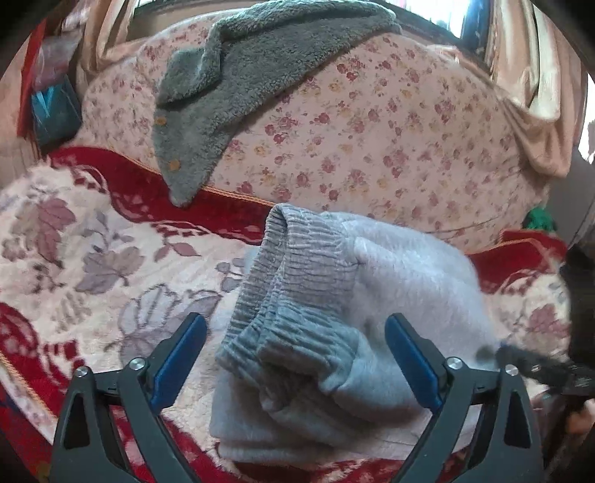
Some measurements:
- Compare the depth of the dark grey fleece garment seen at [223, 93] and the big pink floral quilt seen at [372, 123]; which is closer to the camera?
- the dark grey fleece garment
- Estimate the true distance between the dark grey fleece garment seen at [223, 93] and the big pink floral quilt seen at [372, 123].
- 318 millimetres
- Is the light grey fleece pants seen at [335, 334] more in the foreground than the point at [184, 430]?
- yes
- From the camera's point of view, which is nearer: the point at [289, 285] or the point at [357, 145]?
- the point at [289, 285]
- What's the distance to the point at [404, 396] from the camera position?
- 93 millimetres
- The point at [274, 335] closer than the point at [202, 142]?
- yes
